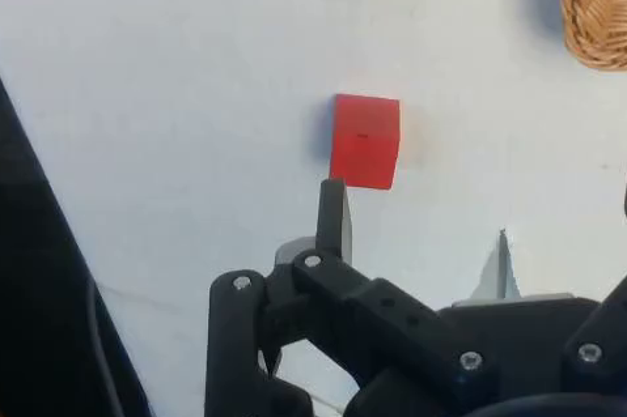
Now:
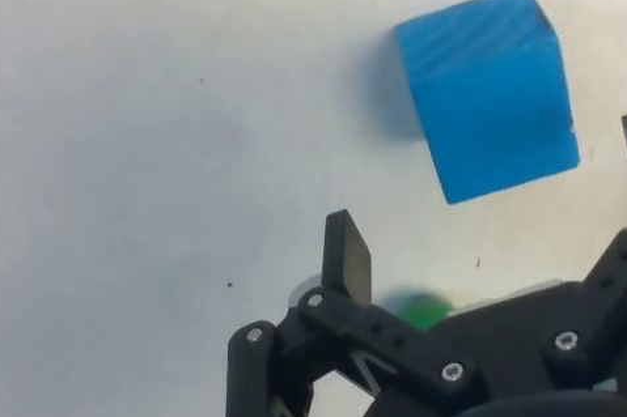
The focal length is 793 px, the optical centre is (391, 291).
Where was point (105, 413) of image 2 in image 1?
[157, 57]
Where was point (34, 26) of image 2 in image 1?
out of view
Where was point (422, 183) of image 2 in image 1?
out of view
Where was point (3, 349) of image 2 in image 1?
[80, 4]
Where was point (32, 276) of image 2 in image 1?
out of view
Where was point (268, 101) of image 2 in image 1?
out of view
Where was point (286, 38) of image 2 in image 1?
out of view
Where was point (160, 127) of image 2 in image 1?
out of view
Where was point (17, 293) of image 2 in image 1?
out of view
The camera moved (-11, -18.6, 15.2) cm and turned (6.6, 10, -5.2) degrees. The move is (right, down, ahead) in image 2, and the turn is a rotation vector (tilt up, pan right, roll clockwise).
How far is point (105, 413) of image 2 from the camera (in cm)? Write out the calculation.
In image 1: (157, 57)
Lens distortion: small
Without the rotation = (157, 57) rotated by (-6.6, -10, 5.2) degrees = (26, 114)
Parallax in y = 114 - 413 = -299 px
Pixels from centre = 114 - 291 = -177 px
Depth = (focal length * move down - pixels from centre * move ahead) / parallax = (793 * (-18.6) - (-177) * 15.2) / (-299) = (-14749.8 - (-2690.4)) / (-299) = -12059.4 / (-299) = 40.3 cm
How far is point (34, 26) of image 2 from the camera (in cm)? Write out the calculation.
In image 1: out of view, so can't triangulate
Depth by eye ~ 28.4 cm
